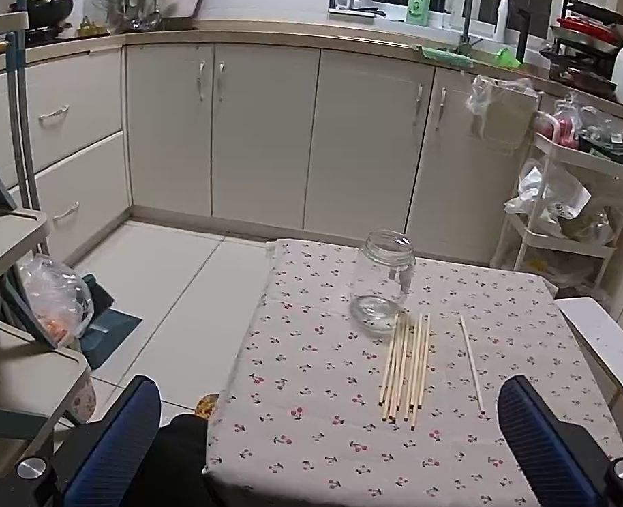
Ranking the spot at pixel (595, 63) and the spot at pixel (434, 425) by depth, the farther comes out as the spot at pixel (595, 63).
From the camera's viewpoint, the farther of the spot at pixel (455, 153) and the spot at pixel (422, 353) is the spot at pixel (455, 153).
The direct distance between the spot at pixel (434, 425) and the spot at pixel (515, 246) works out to 43 inches.
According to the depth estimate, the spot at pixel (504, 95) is 42 inches from the camera.
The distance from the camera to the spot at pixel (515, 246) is 53 inches.
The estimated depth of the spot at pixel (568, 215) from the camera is 41 inches.
